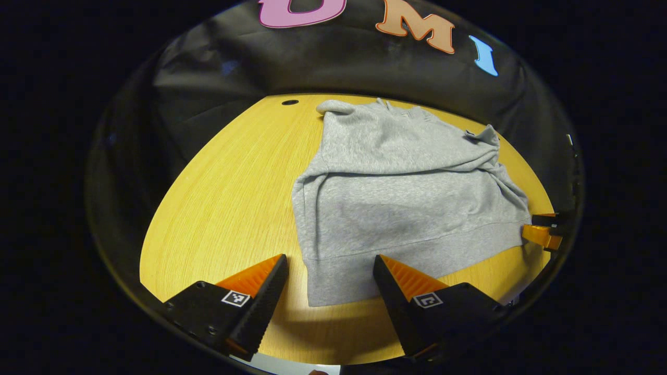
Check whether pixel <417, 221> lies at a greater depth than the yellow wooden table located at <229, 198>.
no
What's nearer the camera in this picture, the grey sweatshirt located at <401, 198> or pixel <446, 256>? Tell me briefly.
Pixel <446, 256> sits closer.
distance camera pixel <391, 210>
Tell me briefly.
The depth is 0.18 meters.
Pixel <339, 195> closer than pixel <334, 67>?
yes
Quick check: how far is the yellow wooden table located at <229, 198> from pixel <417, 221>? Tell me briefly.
Looks like 0.24 meters.
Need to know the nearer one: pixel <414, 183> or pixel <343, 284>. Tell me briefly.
It's pixel <343, 284>.
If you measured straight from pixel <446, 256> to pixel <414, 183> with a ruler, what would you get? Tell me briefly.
Looks like 0.12 meters.
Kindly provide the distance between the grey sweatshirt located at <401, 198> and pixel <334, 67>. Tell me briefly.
Best guess: 0.53 meters.
